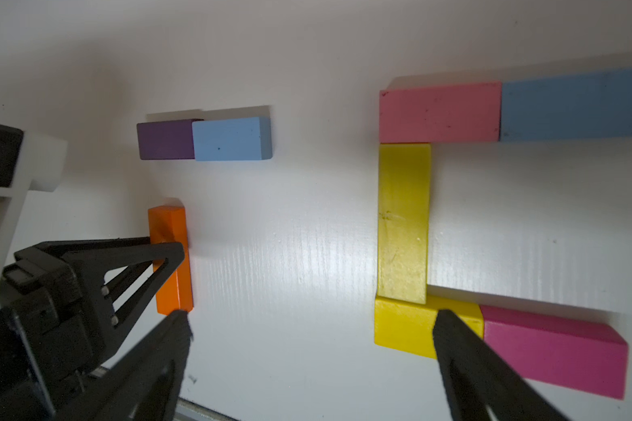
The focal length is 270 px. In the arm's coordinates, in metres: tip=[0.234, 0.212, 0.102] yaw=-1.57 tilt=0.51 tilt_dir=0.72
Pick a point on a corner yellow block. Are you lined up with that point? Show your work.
Corner yellow block: at (405, 321)
Spot straight below the gripper: (356, 243)
Error right in the image ≈ 0.032 m
Error up in the image ≈ -0.037 m
Image right, in the arm's axes = (cos(yaw), sin(yaw)) = (cos(-1.57), sin(-1.57)) = (0.001, -1.000)
Image up, in the arm's axes = (-sin(yaw), cos(yaw)) = (1.000, 0.001)
Move = error right · image right + error up · image up = 0.032 · (0.001, -1.000) + (-0.037) · (1.000, 0.001) = (-0.037, -0.032) m
Target = tip + move = (0.234, 0.212) + (-0.037, -0.032) = (0.197, 0.180) m
Length of the move = √((-0.037)² + (-0.032)²) = 0.049 m
Lined up (within 0.02 m)? 0.049 ≥ 0.02, so no
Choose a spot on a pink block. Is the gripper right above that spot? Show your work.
Pink block: at (566, 352)
Spot straight below the gripper: (356, 243)
Error right in the image ≈ 0.111 m
Error up in the image ≈ -0.038 m
Image right, in the arm's axes = (cos(yaw), sin(yaw)) = (cos(-1.57), sin(-1.57)) = (0.001, -1.000)
Image up, in the arm's axes = (-sin(yaw), cos(yaw)) = (1.000, 0.001)
Move = error right · image right + error up · image up = 0.111 · (0.001, -1.000) + (-0.038) · (1.000, 0.001) = (-0.038, -0.111) m
Target = tip + move = (0.234, 0.212) + (-0.038, -0.111) = (0.196, 0.101) m
Length of the move = √((-0.038)² + (-0.111)²) = 0.117 m
Lined up (within 0.02 m)? 0.117 ≥ 0.02, so no
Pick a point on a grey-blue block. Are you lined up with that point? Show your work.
Grey-blue block: at (604, 103)
Spot straight below the gripper: (356, 243)
Error right in the image ≈ 0.114 m
Error up in the image ≈ 0.080 m
Image right, in the arm's axes = (cos(yaw), sin(yaw)) = (cos(-1.57), sin(-1.57)) = (0.001, -1.000)
Image up, in the arm's axes = (-sin(yaw), cos(yaw)) = (1.000, 0.001)
Move = error right · image right + error up · image up = 0.114 · (0.001, -1.000) + 0.080 · (1.000, 0.001) = (0.080, -0.114) m
Target = tip + move = (0.234, 0.212) + (0.080, -0.114) = (0.314, 0.098) m
Length of the move = √(0.080² + (-0.114)²) = 0.139 m
Lined up (within 0.02 m)? 0.139 ≥ 0.02, so no
